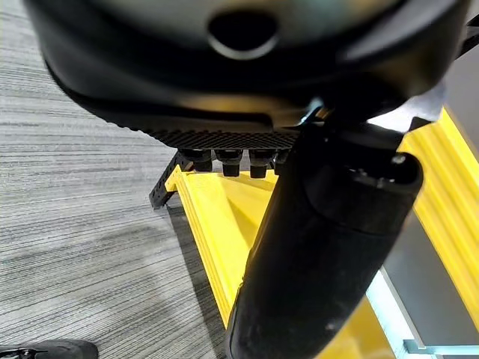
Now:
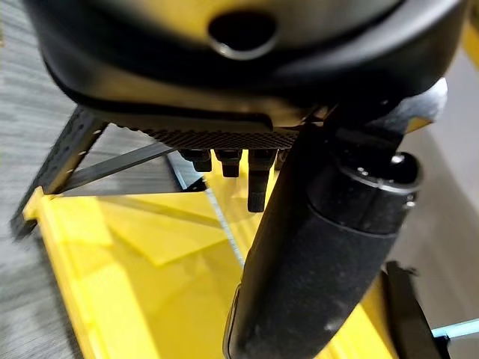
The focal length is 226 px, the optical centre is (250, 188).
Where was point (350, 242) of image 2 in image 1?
on the gripper
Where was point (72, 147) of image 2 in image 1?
hidden
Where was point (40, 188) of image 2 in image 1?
[176, 163]
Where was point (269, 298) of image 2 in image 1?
on the gripper
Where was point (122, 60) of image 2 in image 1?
on the gripper
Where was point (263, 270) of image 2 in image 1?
on the gripper
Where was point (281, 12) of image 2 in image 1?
on the gripper
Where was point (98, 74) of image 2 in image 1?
on the gripper
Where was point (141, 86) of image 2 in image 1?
on the gripper
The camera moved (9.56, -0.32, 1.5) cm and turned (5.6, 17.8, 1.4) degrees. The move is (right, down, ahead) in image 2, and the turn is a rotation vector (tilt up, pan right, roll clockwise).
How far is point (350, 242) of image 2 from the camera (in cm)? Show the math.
Same point in image 1: it moves with the camera, so can't triangulate
Estimated depth ≈ 6.9 cm
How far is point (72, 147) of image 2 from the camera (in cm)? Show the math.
Same point in image 1: hidden, so can't triangulate
Estimated depth ≈ 42.2 cm
